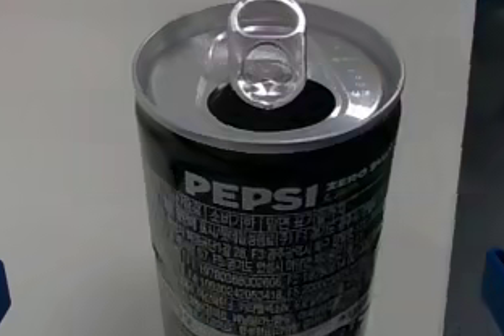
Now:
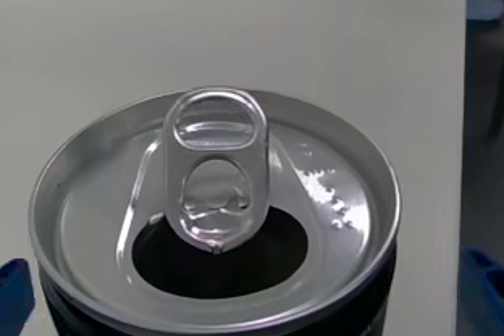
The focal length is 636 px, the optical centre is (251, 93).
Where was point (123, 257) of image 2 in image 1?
[201, 106]
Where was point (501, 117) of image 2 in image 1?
out of view
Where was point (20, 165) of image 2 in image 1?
[72, 96]
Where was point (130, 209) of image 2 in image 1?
[202, 78]
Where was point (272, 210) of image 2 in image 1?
[308, 82]
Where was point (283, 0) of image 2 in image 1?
out of view
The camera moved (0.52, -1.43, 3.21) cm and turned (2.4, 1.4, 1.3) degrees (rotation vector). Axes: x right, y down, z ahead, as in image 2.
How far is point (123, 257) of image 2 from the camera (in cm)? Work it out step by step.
In image 1: (201, 106)
Lens distortion: small
Without the rotation = (201, 106) rotated by (-2.4, -1.4, -1.3) degrees = (186, 134)
Shift in y = 134 - 257 = -123 px
Pixels from centre = 134 - 93 = 41 px
Depth = (focal length × move down - pixels from centre × move ahead) / shift = (636 × (-1.43) - 41 × 3.21) / (-123) = (-909.48 - 131.61) / (-123) = -1041.09 / (-123) = 8.5 cm
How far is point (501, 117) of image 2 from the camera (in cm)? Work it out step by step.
In image 1: out of view, so can't triangulate
Depth ≈ 161.8 cm
